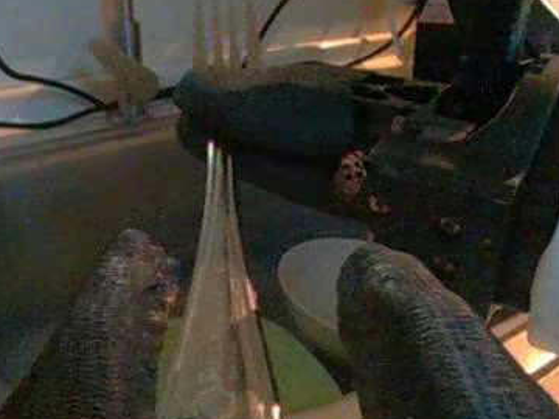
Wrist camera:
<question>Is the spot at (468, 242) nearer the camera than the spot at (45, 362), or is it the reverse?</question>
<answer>the spot at (45, 362)</answer>
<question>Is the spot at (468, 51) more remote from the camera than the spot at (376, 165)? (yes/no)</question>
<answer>yes</answer>
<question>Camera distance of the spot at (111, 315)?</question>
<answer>7.5 cm</answer>
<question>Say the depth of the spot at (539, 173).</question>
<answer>12.6 cm</answer>
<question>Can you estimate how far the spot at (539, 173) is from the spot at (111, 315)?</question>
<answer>8.8 cm</answer>
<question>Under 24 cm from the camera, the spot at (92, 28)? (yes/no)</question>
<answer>no</answer>
